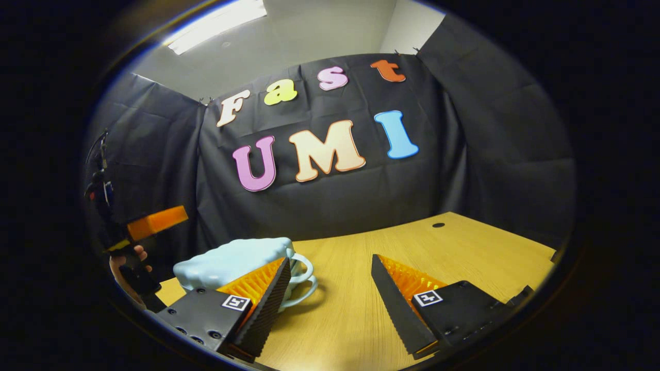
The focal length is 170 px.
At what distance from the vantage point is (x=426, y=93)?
0.76 m

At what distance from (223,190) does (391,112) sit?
1177 millimetres

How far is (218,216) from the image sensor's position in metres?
0.90

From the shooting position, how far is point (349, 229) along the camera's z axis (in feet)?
2.75

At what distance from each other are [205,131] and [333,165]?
1040mm

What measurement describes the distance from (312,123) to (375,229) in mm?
764

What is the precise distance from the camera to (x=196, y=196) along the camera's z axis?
88.6 centimetres

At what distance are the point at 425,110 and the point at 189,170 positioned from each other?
5.323 ft

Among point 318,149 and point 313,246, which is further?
point 318,149

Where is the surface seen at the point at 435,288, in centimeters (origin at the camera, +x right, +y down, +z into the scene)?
(7.1, 7.5, 7.4)

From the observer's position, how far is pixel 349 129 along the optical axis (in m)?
0.86

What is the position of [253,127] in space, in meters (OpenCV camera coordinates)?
(-0.498, -0.462, 0.919)

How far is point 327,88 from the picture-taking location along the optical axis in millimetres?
910

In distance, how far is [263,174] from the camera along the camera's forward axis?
898 millimetres

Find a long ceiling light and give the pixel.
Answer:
(221,26)

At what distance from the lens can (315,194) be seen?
86.7 cm

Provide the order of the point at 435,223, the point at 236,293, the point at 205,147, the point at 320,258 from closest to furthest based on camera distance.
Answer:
the point at 236,293, the point at 320,258, the point at 435,223, the point at 205,147

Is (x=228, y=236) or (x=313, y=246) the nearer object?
(x=313, y=246)
